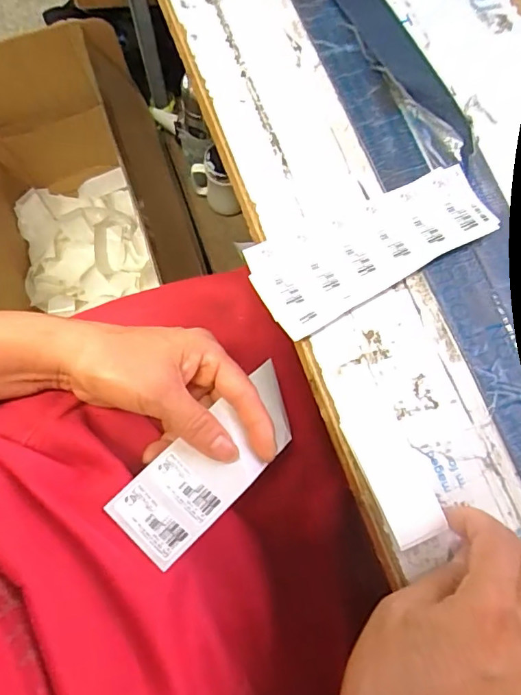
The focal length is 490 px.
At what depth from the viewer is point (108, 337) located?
0.946 ft

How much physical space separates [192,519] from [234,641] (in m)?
0.084

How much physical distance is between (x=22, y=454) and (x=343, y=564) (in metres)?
0.246

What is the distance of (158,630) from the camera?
242mm

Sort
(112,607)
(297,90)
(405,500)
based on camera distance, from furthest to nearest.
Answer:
1. (297,90)
2. (405,500)
3. (112,607)

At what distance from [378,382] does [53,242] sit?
94.5cm

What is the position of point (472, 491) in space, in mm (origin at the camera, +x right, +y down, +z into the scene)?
(125, 84, 290)

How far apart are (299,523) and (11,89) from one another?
86.9 centimetres

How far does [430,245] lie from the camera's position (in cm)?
32.0

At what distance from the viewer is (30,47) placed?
2.588ft

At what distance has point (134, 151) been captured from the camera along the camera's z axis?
0.992 m

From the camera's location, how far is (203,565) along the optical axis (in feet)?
0.985

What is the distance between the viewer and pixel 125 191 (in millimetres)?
1125

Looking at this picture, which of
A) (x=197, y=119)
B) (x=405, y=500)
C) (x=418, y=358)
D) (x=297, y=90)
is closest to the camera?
(x=405, y=500)

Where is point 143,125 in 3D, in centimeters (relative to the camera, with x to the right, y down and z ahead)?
(-22.7, -43.3, 95.8)

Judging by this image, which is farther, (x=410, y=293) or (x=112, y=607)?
(x=410, y=293)

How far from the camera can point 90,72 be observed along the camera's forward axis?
2.789ft

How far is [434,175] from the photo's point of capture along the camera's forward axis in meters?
0.334

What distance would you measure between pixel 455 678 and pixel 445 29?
1.386 ft

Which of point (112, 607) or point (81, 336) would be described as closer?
point (112, 607)

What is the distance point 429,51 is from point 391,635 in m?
0.393

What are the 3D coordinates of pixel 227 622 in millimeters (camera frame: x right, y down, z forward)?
(-20, 167, 300)

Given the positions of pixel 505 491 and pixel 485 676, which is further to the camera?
pixel 505 491
